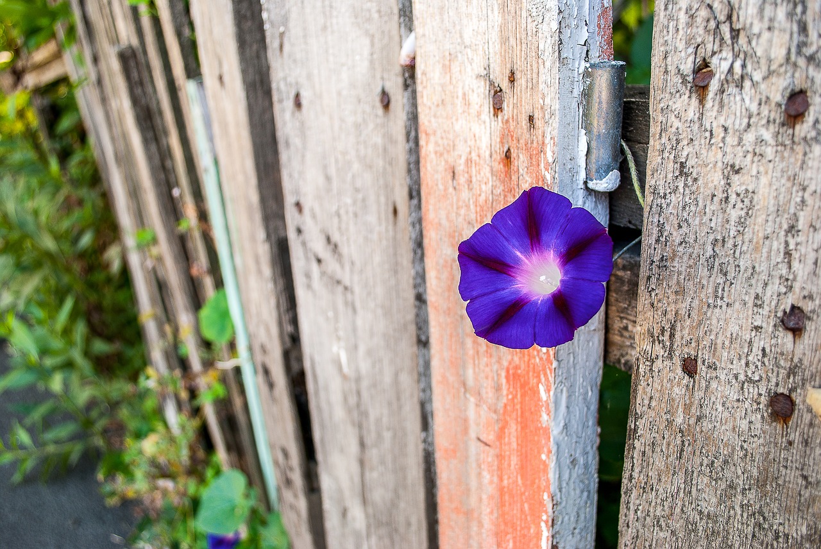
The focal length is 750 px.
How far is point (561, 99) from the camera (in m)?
0.334
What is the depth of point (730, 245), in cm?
30.6
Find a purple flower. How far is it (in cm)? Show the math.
Pixel: (534, 270)
Edge pixels: (480, 337), (585, 210)
Apparent size = √((585 − 480)² + (337 − 210)²) = 165 px
True size ≈ 7.4 cm
Distance from the camera = focal length × true size ÷ apparent size = 750 × 7.4 ÷ 165 = 33.6 cm
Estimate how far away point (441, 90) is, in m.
0.382
